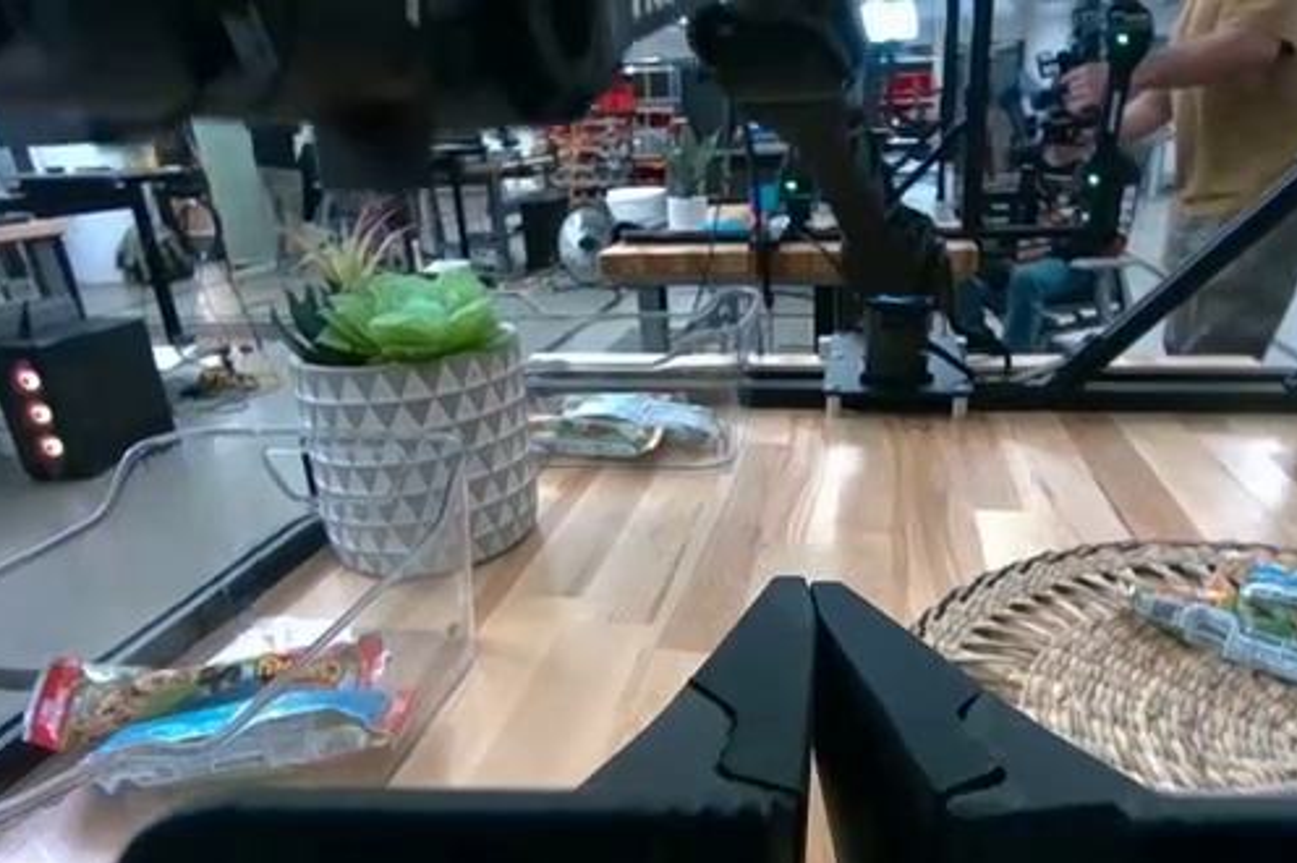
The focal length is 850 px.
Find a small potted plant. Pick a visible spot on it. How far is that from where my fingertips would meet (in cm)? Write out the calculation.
Where the fingertips would meet: pixel (821, 626), depth ~ 11.0 cm
Small potted plant: pixel (404, 341), depth ~ 45.1 cm
Forward = object depth - fingertip depth = 45.1 - 11.0 = 34.1 cm
Right of the fingertips ~ -19.1 cm
Down from the fingertips ~ -9.2 cm
Distance = sqrt(forward**2 + right**2 + down**2) = sqrt(34.1**2 + (-19.1)**2 + (-9.2)**2) = 40.2 cm
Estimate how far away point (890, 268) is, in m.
0.689
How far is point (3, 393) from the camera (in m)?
3.057
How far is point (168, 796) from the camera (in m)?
0.333
